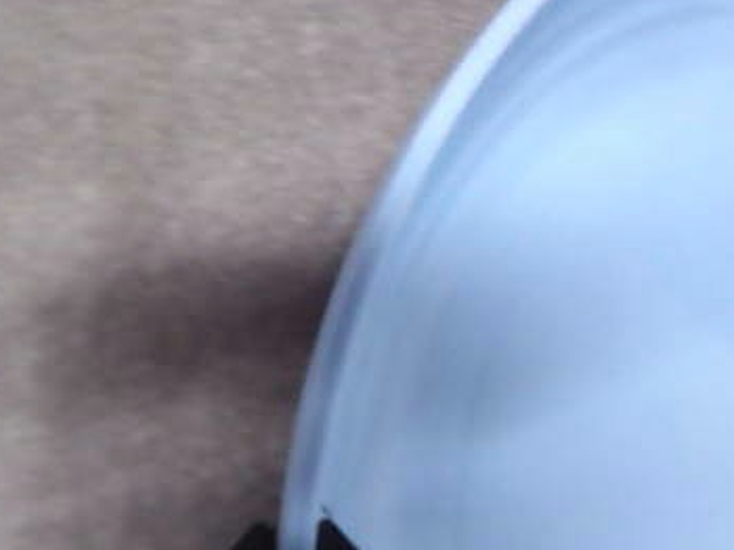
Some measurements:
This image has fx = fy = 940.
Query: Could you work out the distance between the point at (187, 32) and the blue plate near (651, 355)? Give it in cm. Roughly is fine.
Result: 8
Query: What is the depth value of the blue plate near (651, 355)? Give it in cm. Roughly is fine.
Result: 14
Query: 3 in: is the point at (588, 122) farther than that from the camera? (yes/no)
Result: yes
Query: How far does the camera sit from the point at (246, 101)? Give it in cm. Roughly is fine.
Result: 14
